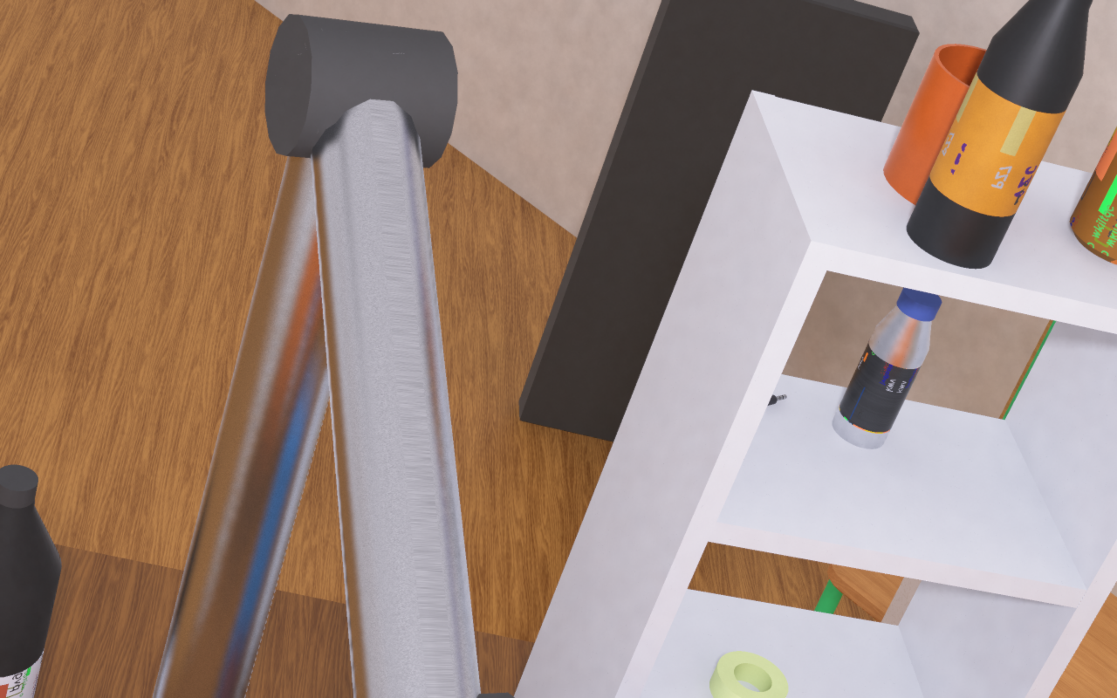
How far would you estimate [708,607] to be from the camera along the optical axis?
1.642 m

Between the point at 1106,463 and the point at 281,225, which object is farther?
the point at 1106,463

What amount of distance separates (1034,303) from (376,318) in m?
0.455

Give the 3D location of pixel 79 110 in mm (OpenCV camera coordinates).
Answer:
(-1054, -526, 4333)

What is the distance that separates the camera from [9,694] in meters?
1.478

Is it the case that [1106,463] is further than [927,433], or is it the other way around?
[927,433]

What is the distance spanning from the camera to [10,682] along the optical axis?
1.471 m

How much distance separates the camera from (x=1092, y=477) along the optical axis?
4.719ft

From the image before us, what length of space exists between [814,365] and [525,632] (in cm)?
113.4

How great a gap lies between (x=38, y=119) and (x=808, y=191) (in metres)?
3.251

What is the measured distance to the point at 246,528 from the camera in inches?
51.03

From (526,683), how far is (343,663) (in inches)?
8.77

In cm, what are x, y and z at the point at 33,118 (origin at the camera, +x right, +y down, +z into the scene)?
(-113.3, -49.8, 424.5)

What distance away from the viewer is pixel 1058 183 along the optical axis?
1426 millimetres

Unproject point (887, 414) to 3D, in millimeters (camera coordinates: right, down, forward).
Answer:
(246, 49, 1469)

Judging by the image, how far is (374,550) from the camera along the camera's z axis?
1006 mm

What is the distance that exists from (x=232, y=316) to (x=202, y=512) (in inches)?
101.11

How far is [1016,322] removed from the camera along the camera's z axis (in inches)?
151.11

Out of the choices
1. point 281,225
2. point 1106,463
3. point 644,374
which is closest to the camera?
point 281,225

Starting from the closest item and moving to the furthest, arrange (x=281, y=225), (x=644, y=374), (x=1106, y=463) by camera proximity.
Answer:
(x=281, y=225), (x=1106, y=463), (x=644, y=374)

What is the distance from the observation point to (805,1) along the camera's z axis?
338.2cm

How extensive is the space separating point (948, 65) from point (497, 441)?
248.2cm
